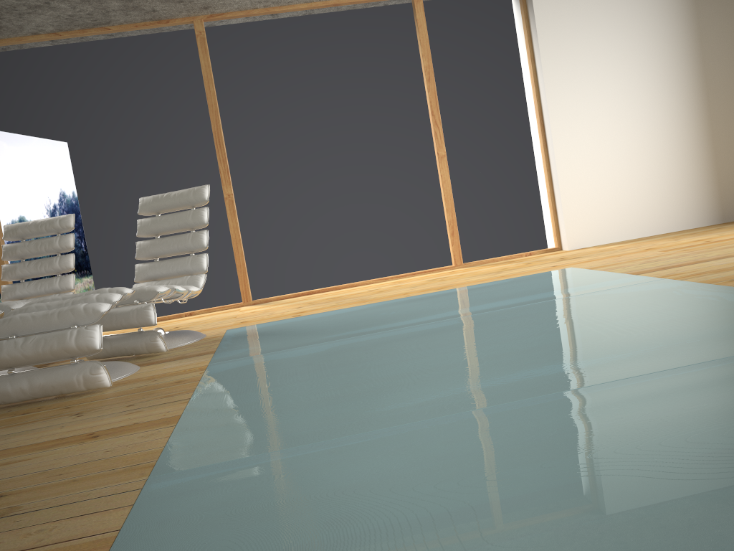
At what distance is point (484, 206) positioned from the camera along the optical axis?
5.69 m

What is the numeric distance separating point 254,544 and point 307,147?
450 cm

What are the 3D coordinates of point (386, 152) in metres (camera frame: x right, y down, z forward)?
(0.17, -0.91, 5.55)

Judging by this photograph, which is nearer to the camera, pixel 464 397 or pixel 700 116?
pixel 464 397

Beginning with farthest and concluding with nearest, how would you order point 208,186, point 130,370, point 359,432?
point 208,186 > point 130,370 > point 359,432

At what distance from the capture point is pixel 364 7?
18.0ft

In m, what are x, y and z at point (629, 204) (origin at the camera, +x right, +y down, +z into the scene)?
(2.36, -0.47, 5.72)

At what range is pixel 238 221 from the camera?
5398 mm

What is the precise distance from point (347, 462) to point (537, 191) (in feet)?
15.2

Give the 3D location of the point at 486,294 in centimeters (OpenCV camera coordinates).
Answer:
(73, 23, 386)

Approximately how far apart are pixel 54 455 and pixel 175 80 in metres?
3.94

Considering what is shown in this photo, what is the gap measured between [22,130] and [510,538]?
208 inches

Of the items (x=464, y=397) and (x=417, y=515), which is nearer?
(x=417, y=515)

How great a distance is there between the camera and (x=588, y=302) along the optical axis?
10.1 ft

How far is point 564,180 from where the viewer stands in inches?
221

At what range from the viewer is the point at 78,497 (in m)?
1.60

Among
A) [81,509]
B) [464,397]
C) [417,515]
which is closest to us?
[417,515]

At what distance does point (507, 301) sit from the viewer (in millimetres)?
3484

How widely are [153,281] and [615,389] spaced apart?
125 inches

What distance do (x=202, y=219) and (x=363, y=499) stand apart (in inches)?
124

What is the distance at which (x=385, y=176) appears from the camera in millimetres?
5555

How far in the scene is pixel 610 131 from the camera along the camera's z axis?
567 cm

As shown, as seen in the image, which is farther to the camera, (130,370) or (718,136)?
(718,136)
